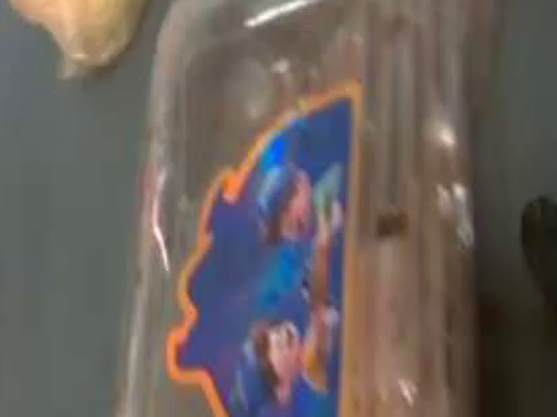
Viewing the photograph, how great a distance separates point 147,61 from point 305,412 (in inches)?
6.17

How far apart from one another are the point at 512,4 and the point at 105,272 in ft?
0.54

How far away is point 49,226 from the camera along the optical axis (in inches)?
11.67

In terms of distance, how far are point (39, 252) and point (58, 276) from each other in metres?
0.02

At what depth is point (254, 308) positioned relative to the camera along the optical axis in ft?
0.52

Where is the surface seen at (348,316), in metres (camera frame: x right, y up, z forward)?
(0.014, -0.017, 0.143)

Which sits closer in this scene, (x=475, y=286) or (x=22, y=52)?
(x=475, y=286)

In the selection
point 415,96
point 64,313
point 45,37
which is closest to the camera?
point 415,96

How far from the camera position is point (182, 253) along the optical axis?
0.606ft

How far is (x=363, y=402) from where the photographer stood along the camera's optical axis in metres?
0.14

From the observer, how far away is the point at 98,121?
0.28 m

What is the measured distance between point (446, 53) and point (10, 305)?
0.24 meters

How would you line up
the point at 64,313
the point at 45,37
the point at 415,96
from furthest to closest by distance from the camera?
the point at 45,37, the point at 64,313, the point at 415,96

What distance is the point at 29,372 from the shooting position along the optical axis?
285mm

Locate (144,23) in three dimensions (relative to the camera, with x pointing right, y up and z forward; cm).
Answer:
(-5.7, 5.9, 27.3)

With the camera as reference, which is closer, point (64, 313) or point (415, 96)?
point (415, 96)

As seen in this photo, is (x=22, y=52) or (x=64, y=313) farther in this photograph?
(x=22, y=52)

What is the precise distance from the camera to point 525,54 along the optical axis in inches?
6.54

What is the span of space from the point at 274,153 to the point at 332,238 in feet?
0.09

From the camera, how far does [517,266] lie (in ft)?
0.52

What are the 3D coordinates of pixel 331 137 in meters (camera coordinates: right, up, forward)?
(0.012, 0.012, 0.156)

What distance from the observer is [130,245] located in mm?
252

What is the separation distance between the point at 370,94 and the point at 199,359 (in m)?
0.07
